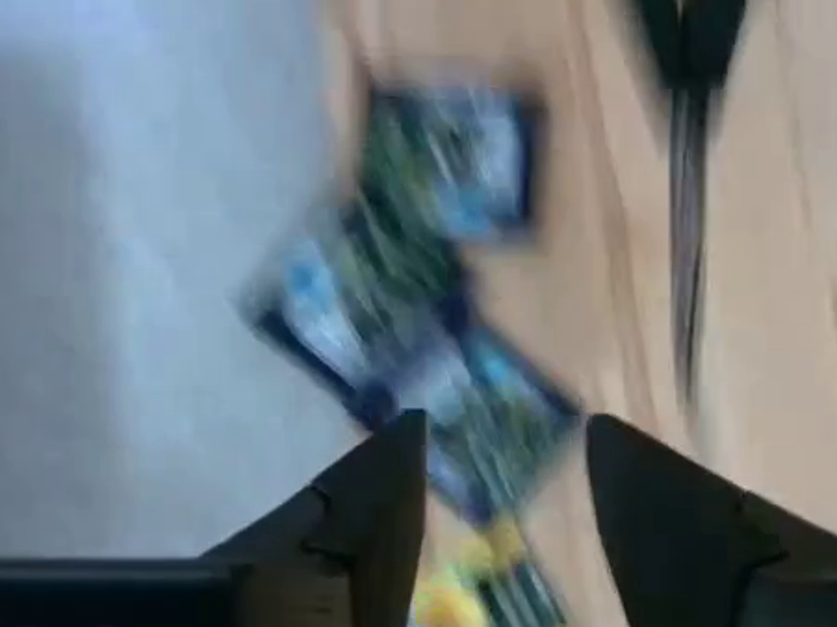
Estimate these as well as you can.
<question>Please work out how wide the dark tea packet near (453, 132) is. Measure in millimeters. Answer in JSON.</question>
<answer>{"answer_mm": 70}</answer>
<question>Can you tell how far the dark tea packet near (453, 132) is from the camera? Measure in millimeters. Answer in JSON.</question>
<answer>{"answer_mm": 248}</answer>
